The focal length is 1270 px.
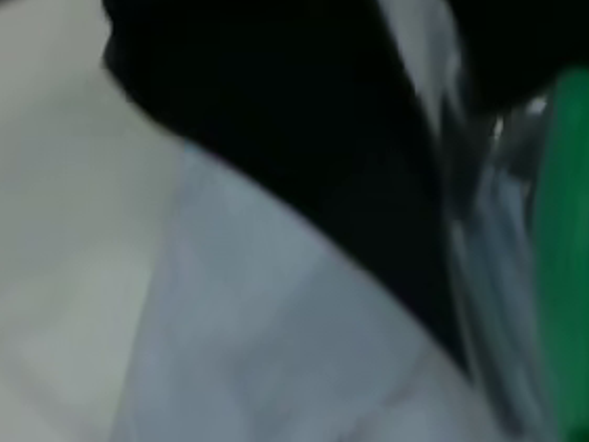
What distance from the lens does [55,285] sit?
379 mm

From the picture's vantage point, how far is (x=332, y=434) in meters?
0.333

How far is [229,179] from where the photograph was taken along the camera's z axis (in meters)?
0.377

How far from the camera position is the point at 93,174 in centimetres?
39.2

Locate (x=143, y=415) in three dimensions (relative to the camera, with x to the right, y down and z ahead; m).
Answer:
(-0.042, 0.054, 0.353)

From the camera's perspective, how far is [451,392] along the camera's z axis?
1.074 feet

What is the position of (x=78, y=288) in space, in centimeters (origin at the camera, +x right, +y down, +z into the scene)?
(-6.4, 2.0, 37.6)

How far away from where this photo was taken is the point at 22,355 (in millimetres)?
372

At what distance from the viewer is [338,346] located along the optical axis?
1.124ft

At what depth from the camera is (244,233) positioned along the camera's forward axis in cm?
36.7

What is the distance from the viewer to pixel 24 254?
387 mm

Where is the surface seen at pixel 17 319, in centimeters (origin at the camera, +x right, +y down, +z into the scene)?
(-8.2, 2.9, 37.8)
